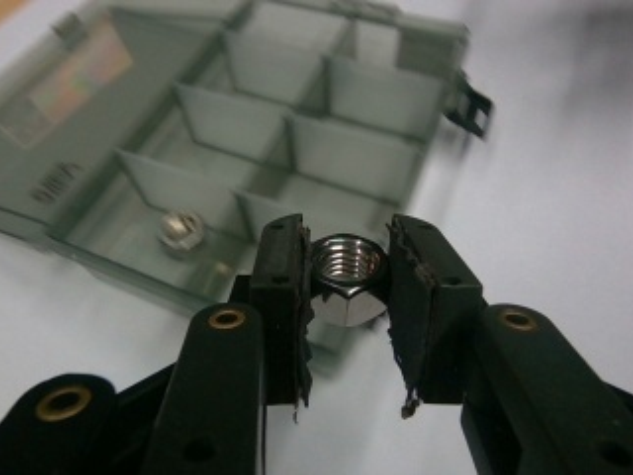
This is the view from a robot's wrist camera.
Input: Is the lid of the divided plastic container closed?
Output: No, the lid is open.
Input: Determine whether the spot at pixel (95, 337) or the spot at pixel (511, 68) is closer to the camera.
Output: the spot at pixel (95, 337)
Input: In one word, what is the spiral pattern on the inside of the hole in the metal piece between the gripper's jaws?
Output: Threads
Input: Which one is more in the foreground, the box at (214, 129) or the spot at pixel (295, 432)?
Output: the spot at pixel (295, 432)
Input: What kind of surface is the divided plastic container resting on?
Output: A plain white surface
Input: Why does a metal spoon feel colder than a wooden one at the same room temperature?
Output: Metal conducts heat away from your hand faster than wood does.
